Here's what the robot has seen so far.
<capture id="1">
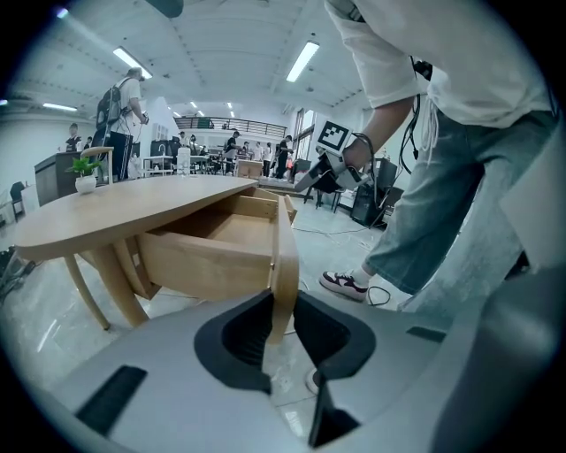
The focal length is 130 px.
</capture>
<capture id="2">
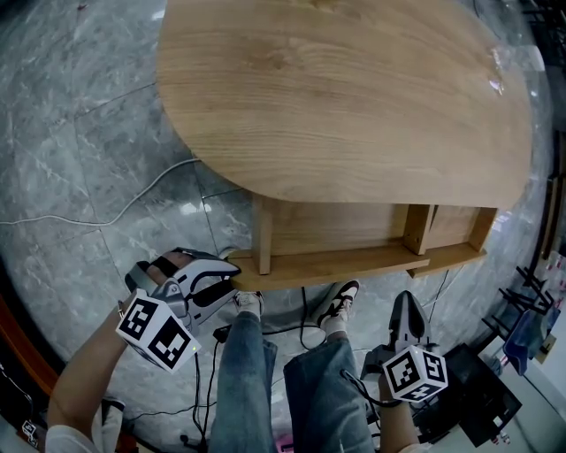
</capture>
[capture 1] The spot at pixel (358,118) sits 2.31 m from the camera.
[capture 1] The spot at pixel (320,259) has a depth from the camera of 0.97 m.
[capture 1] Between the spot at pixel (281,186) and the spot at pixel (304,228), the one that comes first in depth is the spot at pixel (304,228).
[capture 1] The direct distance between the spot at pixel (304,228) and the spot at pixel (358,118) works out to 3.03 m.
